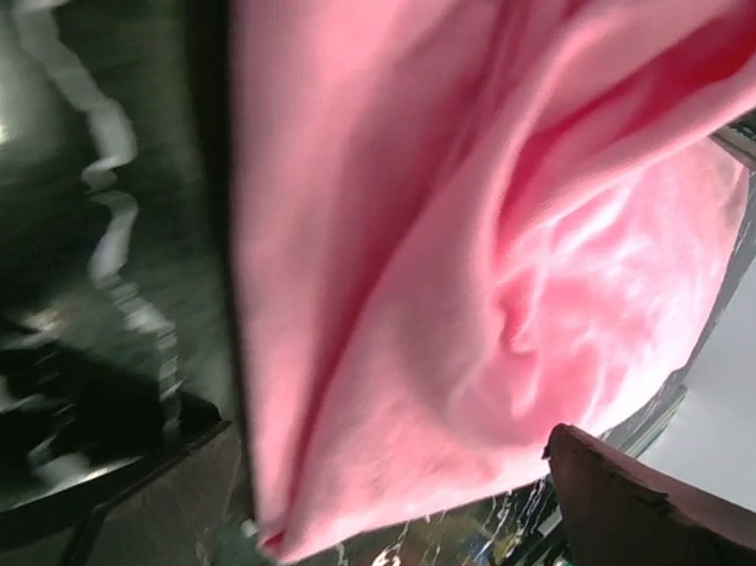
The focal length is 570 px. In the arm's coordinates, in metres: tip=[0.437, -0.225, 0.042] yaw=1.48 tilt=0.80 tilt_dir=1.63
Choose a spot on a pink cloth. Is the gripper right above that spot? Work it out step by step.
Pink cloth: at (489, 208)
Where the gripper would land: (387, 429)
Offset right in the picture ≈ 0.024 m
Offset up in the picture ≈ 0.058 m
Picture right, in the arm's axes = (cos(yaw), sin(yaw)) = (cos(1.48), sin(1.48)) = (0.091, 0.996)
Picture up, in the arm's axes = (-sin(yaw), cos(yaw)) = (-0.996, 0.091)
Move = offset right * picture right + offset up * picture up = 0.024 * (0.091, 0.996) + 0.058 * (-0.996, 0.091) = (-0.056, 0.029) m
New position = tip + move = (0.437, -0.225) + (-0.056, 0.029) = (0.381, -0.196) m
Distance to move = sqrt((-0.056)^2 + 0.029^2) = 0.063 m
Lined up (within 0.02 m)? 0.063 >= 0.02, so no
